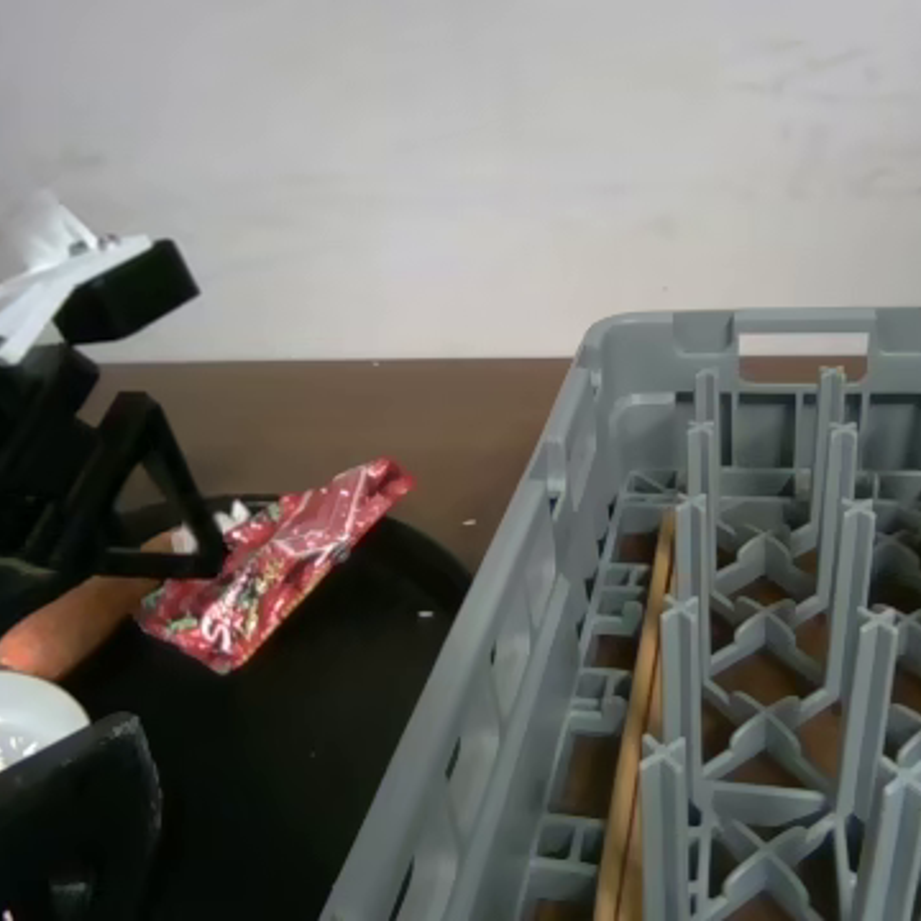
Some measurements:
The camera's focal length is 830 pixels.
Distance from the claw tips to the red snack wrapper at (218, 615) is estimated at 31.1cm.
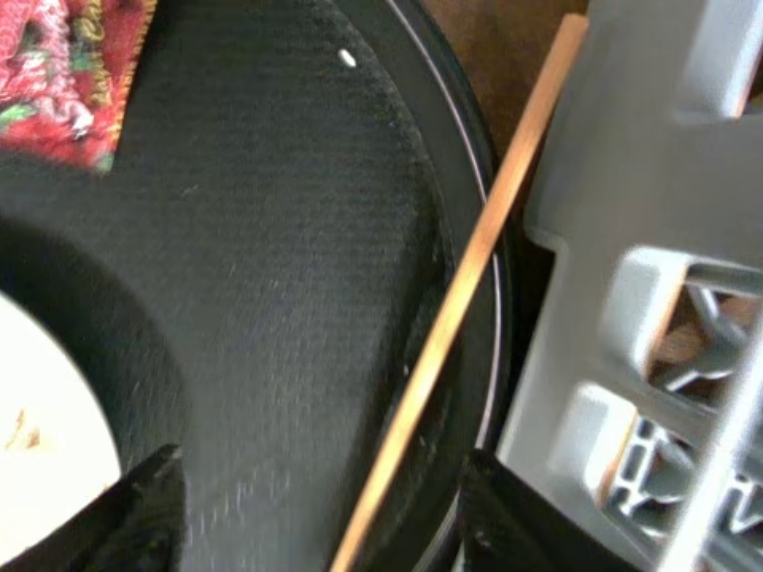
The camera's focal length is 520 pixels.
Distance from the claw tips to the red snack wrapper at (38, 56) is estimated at 14.4cm.
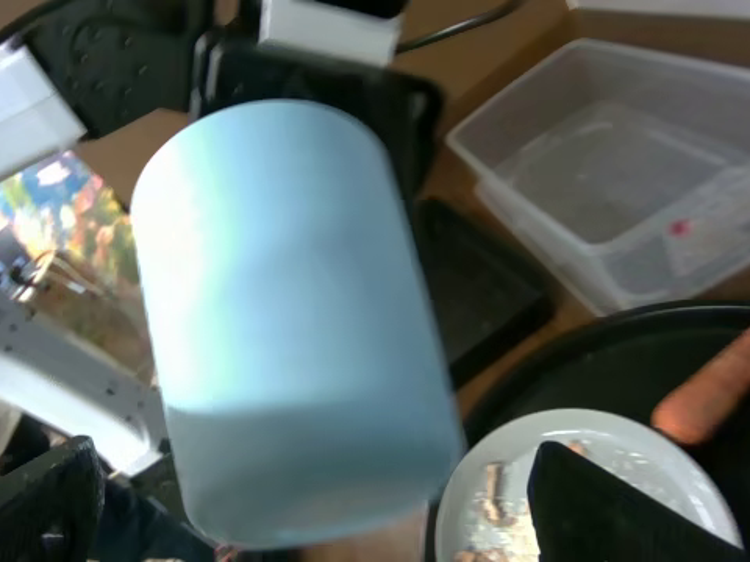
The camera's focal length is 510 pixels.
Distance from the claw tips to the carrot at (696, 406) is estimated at 35.5cm.
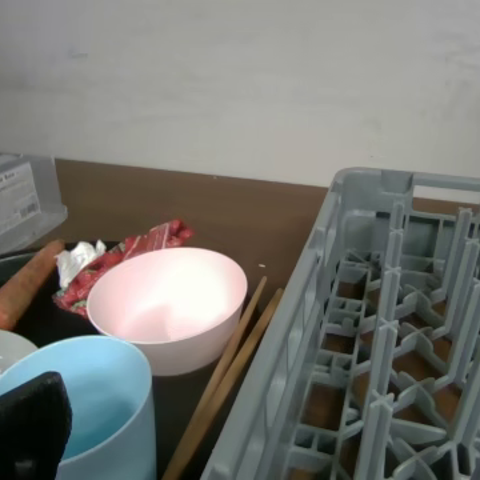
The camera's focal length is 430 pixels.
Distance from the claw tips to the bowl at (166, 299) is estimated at 30.2cm.
